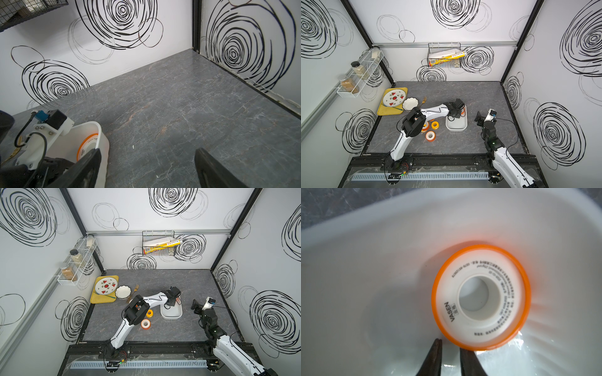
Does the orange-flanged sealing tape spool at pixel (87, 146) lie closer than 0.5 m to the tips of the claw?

Yes

